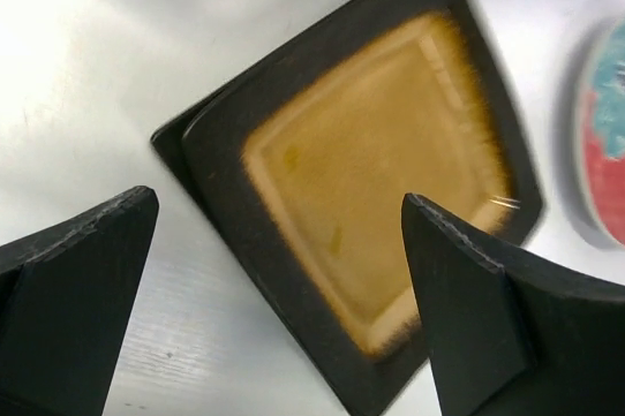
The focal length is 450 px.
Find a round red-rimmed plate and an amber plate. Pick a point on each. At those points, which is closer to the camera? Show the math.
Round red-rimmed plate: at (618, 125), depth ~ 40.1 cm
Amber plate: at (384, 104), depth ~ 26.6 cm
Depths: 26.6 < 40.1
Closer: amber plate
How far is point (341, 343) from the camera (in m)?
0.249
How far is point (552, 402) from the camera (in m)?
0.066
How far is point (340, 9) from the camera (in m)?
0.240
